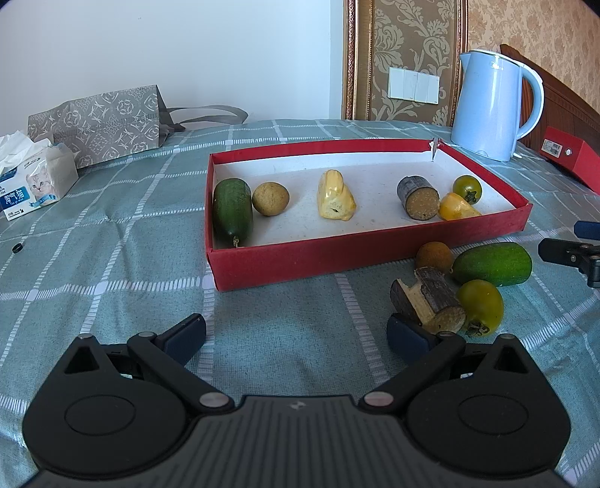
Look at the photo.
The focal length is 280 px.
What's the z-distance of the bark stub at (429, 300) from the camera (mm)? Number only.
132
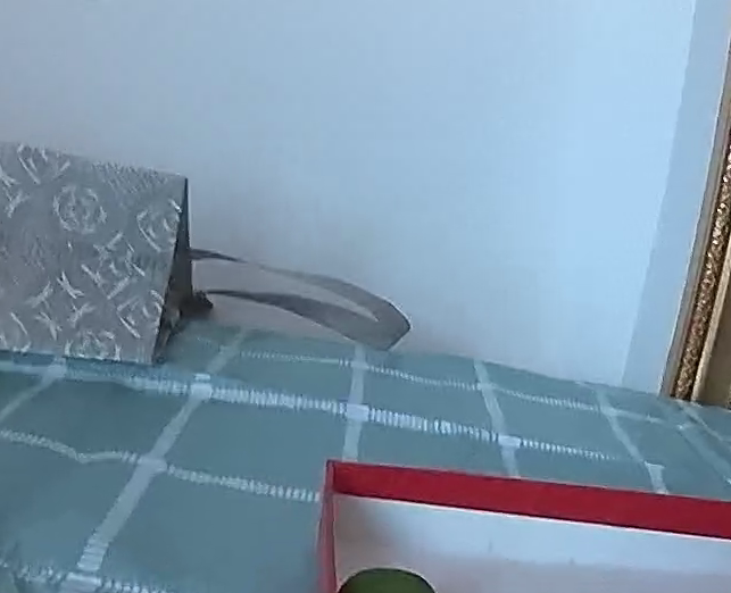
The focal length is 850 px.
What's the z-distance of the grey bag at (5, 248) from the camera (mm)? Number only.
493
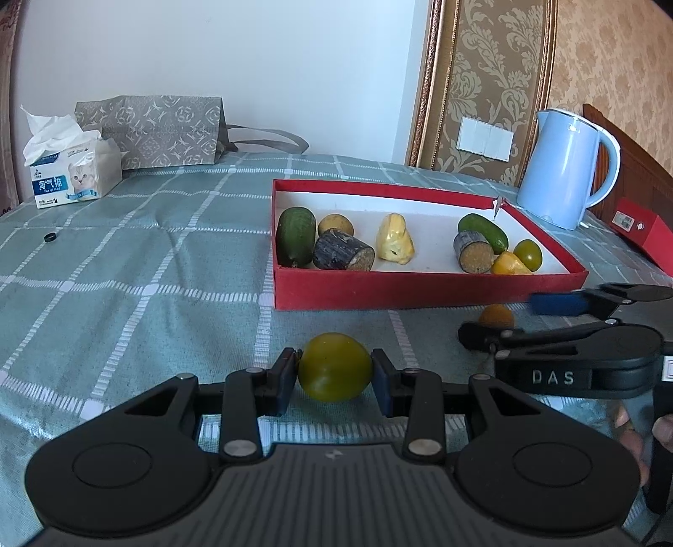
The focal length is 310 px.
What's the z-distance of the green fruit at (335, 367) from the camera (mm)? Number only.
130
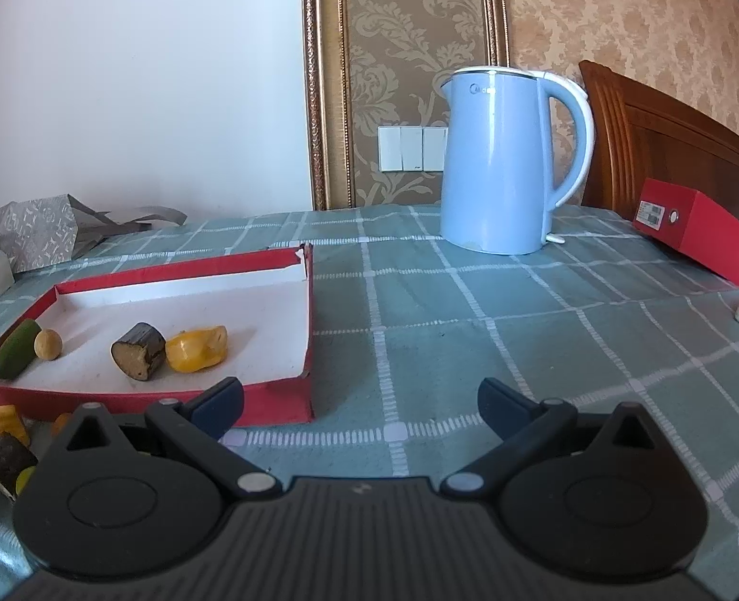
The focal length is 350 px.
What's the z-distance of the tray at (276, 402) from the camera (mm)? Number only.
179
